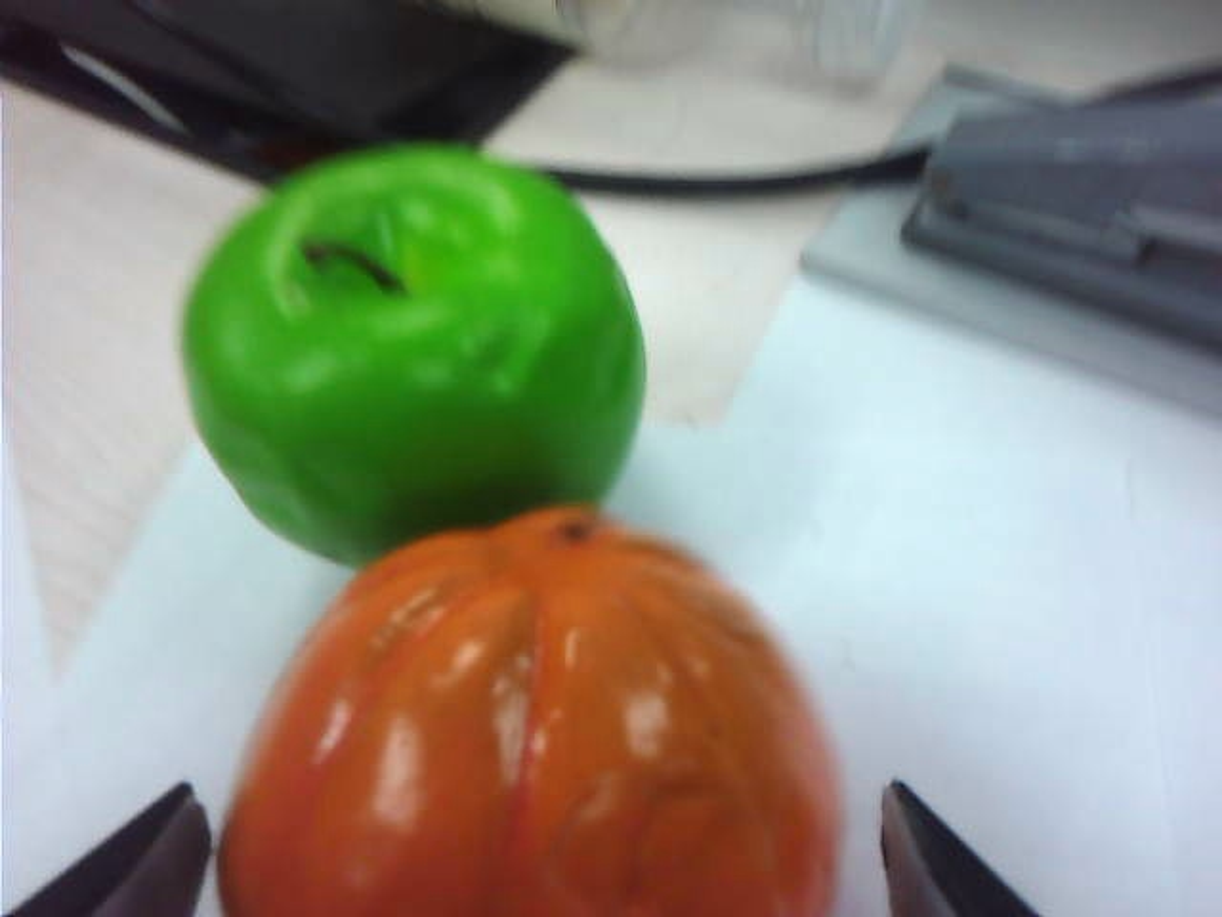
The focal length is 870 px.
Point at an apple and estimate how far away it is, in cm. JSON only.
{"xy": [413, 344], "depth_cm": 13.3}
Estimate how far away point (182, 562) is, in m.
0.197
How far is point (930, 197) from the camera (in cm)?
21.3
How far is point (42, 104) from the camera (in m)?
0.320
